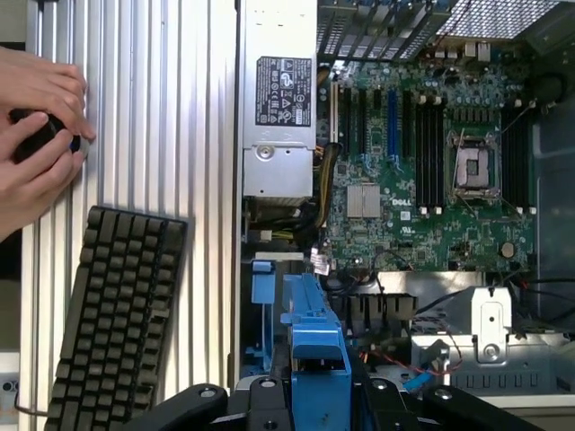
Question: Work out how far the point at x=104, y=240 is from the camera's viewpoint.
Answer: Looks like 442 mm.

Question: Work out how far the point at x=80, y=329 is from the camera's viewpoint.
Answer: Looks like 441 mm.

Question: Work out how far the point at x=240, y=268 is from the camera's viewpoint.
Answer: Looks like 329 mm.

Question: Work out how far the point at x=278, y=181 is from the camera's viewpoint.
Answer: Looks like 322 mm.

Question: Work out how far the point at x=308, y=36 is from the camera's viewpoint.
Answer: Looks like 327 mm.

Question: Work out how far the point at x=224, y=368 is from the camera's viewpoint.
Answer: Looks like 471 mm.

